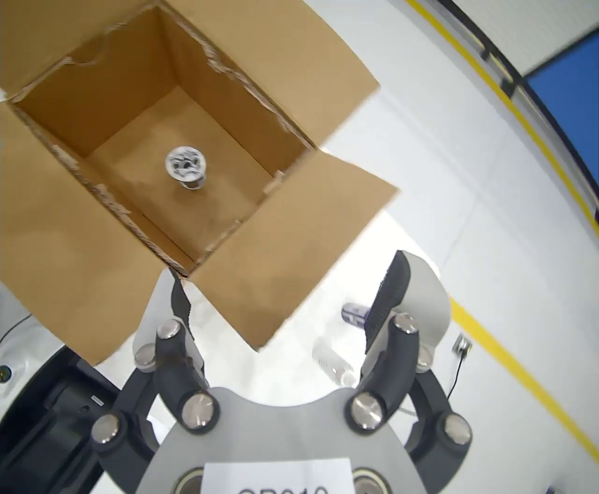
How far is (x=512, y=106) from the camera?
1.569 meters

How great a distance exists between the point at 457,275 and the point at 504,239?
486 millimetres

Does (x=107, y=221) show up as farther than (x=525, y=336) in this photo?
No

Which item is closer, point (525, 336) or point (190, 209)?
point (190, 209)

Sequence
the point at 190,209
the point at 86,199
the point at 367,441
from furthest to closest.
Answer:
the point at 190,209 → the point at 86,199 → the point at 367,441

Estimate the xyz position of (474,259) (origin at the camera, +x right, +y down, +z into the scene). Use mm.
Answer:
(1093, 90, 1312)

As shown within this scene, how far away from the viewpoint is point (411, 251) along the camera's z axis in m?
0.487

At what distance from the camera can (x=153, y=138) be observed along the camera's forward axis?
1.284ft

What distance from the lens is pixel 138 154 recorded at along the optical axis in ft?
1.256

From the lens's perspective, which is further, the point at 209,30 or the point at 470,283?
the point at 470,283

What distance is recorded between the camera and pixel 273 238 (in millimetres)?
247

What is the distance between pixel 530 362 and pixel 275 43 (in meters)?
2.127

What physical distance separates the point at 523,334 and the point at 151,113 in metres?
2.123

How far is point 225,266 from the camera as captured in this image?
24.4 cm

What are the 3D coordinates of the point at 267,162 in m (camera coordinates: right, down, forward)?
(-0.046, -0.148, 0.406)

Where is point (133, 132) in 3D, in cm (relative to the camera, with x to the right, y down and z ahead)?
(-28.1, -19.9, 38.5)

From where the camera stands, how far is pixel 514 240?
4.602 ft

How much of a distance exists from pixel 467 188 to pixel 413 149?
43.8cm

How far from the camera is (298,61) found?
0.938 feet

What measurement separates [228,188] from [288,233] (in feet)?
0.722

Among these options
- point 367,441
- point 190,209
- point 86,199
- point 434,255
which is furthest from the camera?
point 434,255

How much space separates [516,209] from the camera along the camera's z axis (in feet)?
4.723

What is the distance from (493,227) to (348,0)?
1.796m
